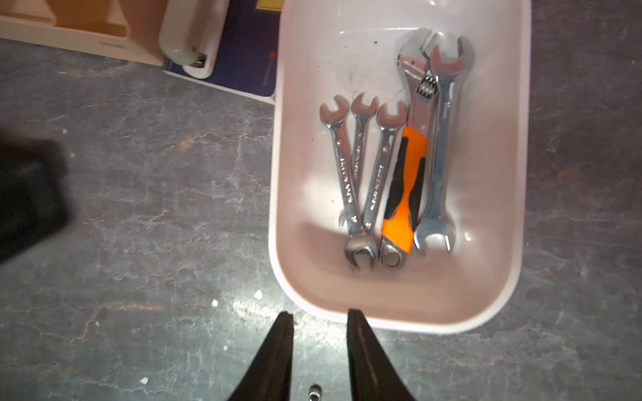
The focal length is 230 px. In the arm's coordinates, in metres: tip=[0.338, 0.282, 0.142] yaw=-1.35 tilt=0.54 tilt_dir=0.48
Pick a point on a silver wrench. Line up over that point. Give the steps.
Silver wrench: at (391, 123)
Going straight down, the gripper lands at: (337, 263)
Gap right in the image ≈ 0.051 m
Gap up in the image ≈ 0.124 m
Image right, in the arm's axes = (cos(yaw), sin(yaw)) = (cos(-1.35), sin(-1.35)) = (0.219, -0.976)
Image up, in the arm's axes = (-sin(yaw), cos(yaw)) = (0.976, 0.219)
Move = gap right × image right + gap up × image up = 0.051 × (0.219, -0.976) + 0.124 × (0.976, 0.219) = (0.132, -0.023) m
Target = tip + move = (0.338, 0.282) + (0.132, -0.023) = (0.470, 0.259) m
Distance to move = √(0.132² + (-0.023)²) = 0.134 m
Already lined up (within 0.02 m)? 0.134 ≥ 0.02, so no
